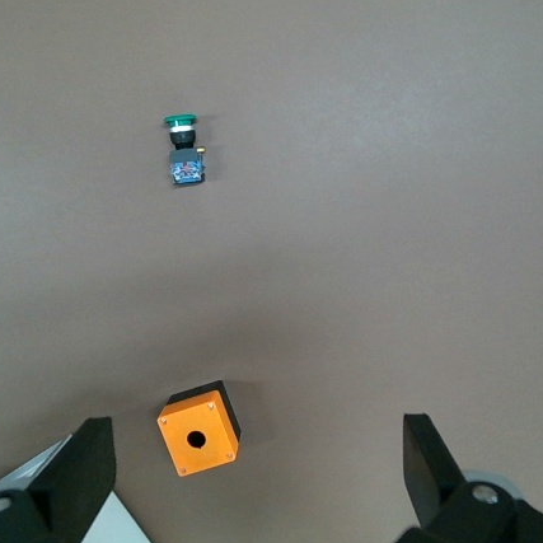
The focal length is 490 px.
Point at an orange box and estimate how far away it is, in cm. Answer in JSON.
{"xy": [200, 426], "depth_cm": 57.0}
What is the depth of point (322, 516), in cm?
65.4
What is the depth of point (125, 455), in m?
0.643
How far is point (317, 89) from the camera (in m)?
0.575
